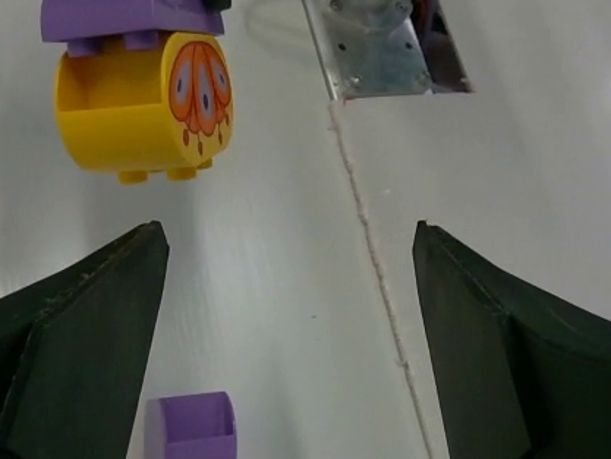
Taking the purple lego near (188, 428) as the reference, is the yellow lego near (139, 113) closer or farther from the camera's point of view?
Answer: Closer.
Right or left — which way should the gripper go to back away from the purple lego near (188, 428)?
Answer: Right.
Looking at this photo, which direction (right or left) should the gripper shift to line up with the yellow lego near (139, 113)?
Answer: Left.
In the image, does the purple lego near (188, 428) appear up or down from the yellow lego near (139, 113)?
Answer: Down.
